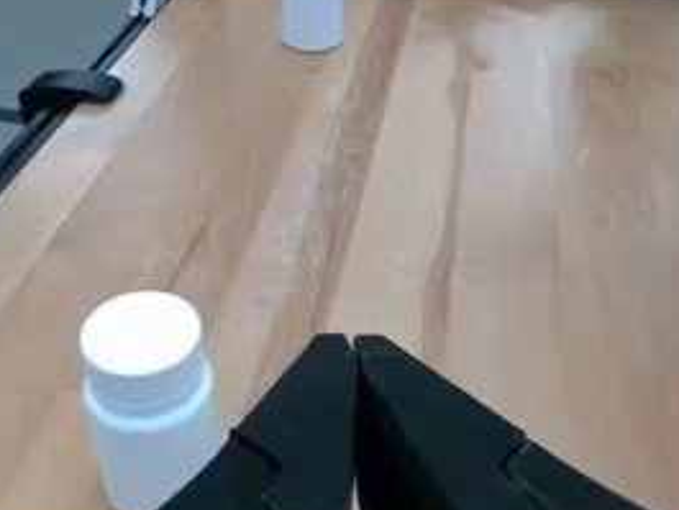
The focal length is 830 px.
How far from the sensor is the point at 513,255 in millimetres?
382

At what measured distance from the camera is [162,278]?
0.364 metres

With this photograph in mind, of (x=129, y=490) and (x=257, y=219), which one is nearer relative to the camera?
(x=129, y=490)

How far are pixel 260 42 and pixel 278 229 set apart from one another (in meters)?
0.211

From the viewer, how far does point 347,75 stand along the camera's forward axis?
20.27 inches

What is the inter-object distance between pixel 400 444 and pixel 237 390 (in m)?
0.241

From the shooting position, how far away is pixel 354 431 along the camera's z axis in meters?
0.080

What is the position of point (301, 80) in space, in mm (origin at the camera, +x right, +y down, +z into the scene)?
(-25, -109, 511)

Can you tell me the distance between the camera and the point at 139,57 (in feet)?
1.761

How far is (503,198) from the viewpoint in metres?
0.416

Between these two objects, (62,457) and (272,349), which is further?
(272,349)

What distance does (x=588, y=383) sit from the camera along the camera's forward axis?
0.322 metres

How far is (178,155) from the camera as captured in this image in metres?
0.441

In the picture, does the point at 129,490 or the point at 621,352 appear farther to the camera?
the point at 621,352

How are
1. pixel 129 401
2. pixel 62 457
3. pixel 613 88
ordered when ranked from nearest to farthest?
pixel 129 401 < pixel 62 457 < pixel 613 88

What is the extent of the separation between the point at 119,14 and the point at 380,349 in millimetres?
542

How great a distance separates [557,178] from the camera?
430 mm

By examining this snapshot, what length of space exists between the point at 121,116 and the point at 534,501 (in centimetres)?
44.6

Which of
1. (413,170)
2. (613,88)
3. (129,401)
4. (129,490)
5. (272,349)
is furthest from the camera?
(613,88)

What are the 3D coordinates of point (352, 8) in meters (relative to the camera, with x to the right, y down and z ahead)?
(0.008, -0.179, 0.597)

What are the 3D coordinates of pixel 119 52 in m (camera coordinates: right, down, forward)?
(-0.148, -0.136, 0.540)

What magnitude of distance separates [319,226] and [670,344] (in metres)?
0.158

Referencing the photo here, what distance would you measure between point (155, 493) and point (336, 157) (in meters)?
0.231
